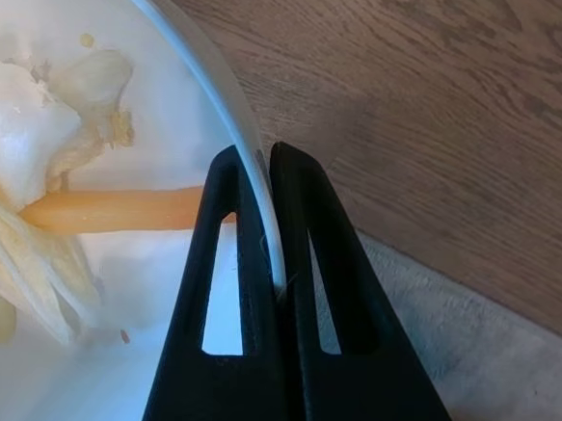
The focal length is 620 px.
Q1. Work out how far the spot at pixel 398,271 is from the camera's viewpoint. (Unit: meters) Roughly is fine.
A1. It's 0.75 m away.

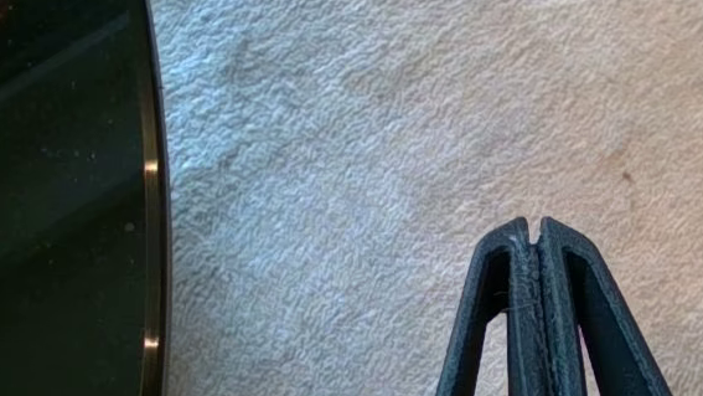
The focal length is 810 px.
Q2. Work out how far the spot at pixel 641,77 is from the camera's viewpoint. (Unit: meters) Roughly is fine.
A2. It's 0.69 m away.

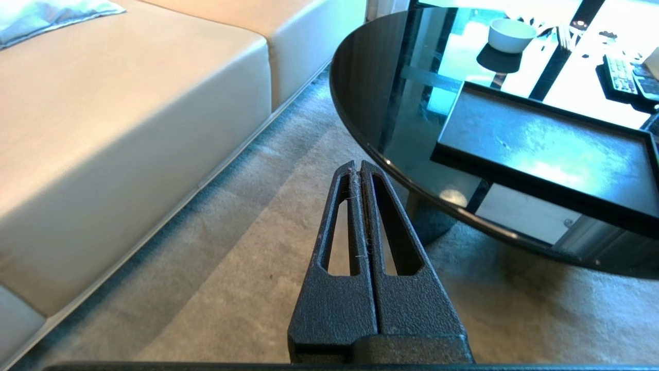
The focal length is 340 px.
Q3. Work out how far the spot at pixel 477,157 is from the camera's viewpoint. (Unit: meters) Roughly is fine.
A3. It's 0.56 m away.

